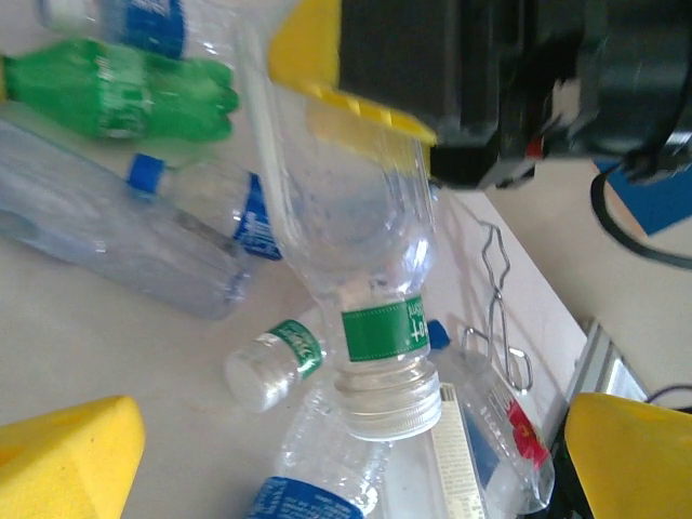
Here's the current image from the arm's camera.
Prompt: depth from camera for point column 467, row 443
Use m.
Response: around 0.291 m

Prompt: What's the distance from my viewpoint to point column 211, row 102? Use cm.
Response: around 30.7 cm

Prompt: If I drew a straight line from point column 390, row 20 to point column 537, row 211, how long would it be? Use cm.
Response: around 60.7 cm

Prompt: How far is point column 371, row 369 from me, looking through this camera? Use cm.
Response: around 15.5 cm

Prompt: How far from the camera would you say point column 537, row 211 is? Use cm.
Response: around 65.6 cm

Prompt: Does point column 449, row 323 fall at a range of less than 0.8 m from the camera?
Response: yes

